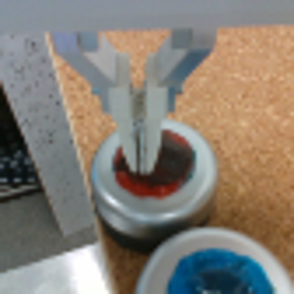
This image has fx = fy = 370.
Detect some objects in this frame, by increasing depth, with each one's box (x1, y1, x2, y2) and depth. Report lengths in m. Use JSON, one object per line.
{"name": "blue object", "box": [168, 248, 273, 294], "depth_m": 0.147}
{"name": "white bowl", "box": [136, 228, 294, 294], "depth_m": 0.151}
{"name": "silver metal jar", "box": [91, 119, 217, 245], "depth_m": 0.174}

